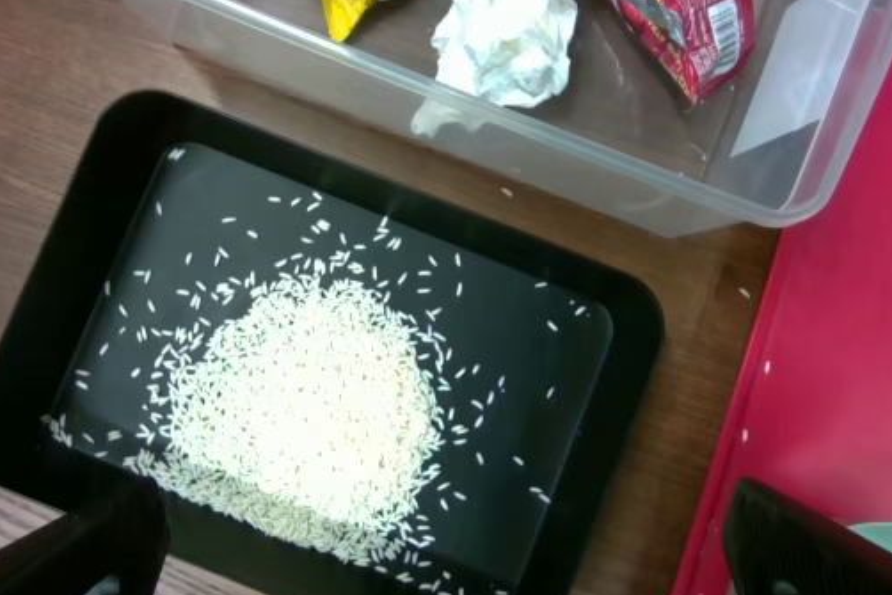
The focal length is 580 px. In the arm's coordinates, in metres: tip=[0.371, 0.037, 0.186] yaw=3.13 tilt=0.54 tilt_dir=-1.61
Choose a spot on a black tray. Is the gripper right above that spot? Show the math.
Black tray: at (510, 547)
Spot straight below the gripper: (441, 404)
Error right in the image ≈ 0.036 m
Error up in the image ≈ -0.071 m
Image right, in the arm's axes = (cos(yaw), sin(yaw)) = (cos(3.13), sin(3.13)) = (-1.000, 0.012)
Image up, in the arm's axes = (-sin(yaw), cos(yaw)) = (-0.012, -1.000)
Move = error right × image right + error up × image up = 0.036 × (-1.000, 0.012) + (-0.071) × (-0.012, -1.000) = (-0.035, 0.071) m
Goal = tip + move = (0.371, 0.037) + (-0.035, 0.071) = (0.336, 0.108) m
Distance to move = √((-0.035)² + 0.071²) = 0.079 m
Lined up (within 0.02 m)? 0.079 ≥ 0.02, so no
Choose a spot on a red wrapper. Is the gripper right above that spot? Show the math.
Red wrapper: at (688, 18)
Spot straight below the gripper: (441, 404)
Error right in the image ≈ 0.107 m
Error up in the image ≈ 0.173 m
Image right, in the arm's axes = (cos(yaw), sin(yaw)) = (cos(3.13), sin(3.13)) = (-1.000, 0.012)
Image up, in the arm's axes = (-sin(yaw), cos(yaw)) = (-0.012, -1.000)
Move = error right × image right + error up × image up = 0.107 × (-1.000, 0.012) + 0.173 × (-0.012, -1.000) = (-0.109, -0.172) m
Goal = tip + move = (0.371, 0.037) + (-0.109, -0.172) = (0.262, -0.135) m
Distance to move = √((-0.109)² + (-0.172)²) = 0.204 m
Lined up (within 0.02 m)? 0.204 ≥ 0.02, so no
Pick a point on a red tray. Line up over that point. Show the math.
Red tray: at (873, 416)
Spot straight below the gripper: (441, 404)
Error right in the image ≈ 0.221 m
Error up in the image ≈ -0.005 m
Image right, in the arm's axes = (cos(yaw), sin(yaw)) = (cos(3.13), sin(3.13)) = (-1.000, 0.012)
Image up, in the arm's axes = (-sin(yaw), cos(yaw)) = (-0.012, -1.000)
Move = error right × image right + error up × image up = 0.221 × (-1.000, 0.012) + (-0.005) × (-0.012, -1.000) = (-0.221, 0.008) m
Goal = tip + move = (0.371, 0.037) + (-0.221, 0.008) = (0.150, 0.045) m
Distance to move = √((-0.221)² + 0.008²) = 0.221 m
Lined up before moving (within 0.02 m)? 0.221 ≥ 0.02, so no
